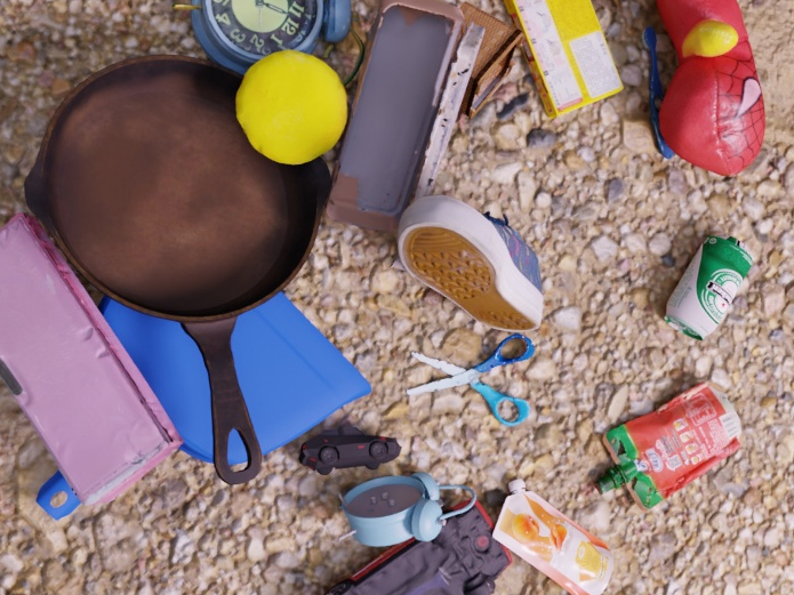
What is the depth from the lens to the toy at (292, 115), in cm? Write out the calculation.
Edges: (292, 49), (292, 166)
True size parallel to the image plane ≈ 9.8 cm
Apparent size = 166 - 49 = 117 px
Focal length ≈ 1050 px
Depth = focal length × true size / apparent size = 1050 × 9.8 / 117 = 87.9 cm
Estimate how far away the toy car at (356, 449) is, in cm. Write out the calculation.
Edges: (299, 457), (399, 444)
True size parallel to the image plane ≈ 9.1 cm
Apparent size = √((399 - 299)² + (457 - 444)²) = 101 px
Depth = focal length × true size / apparent size = 1050 × 9.1 / 101 = 94.6 cm
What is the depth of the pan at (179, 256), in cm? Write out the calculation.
Edges: (39, 150), (261, 464)
True size parallel to the image plane ≈ 31.4 cm
Apparent size = √((261 - 39)² + (464 - 150)²) = 385 px
Depth = focal length × true size / apparent size = 1050 × 31.4 / 385 = 85.6 cm
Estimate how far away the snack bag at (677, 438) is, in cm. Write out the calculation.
Edges: (596, 485), (737, 413)
True size parallel to the image plane ≈ 15.5 cm
Apparent size = √((737 - 596)² + (485 - 413)²) = 158 px
Depth = focal length × true size / apparent size = 1050 × 15.5 / 158 = 103.0 cm
